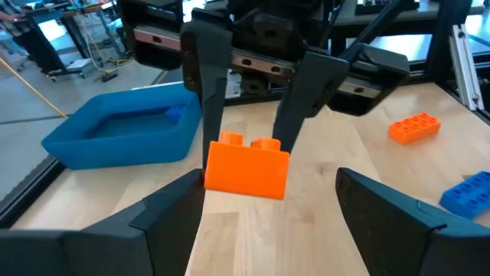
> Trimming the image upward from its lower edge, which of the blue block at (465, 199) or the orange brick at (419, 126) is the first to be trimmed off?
the blue block
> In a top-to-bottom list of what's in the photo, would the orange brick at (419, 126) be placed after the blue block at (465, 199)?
no
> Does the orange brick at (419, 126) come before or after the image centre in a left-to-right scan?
after
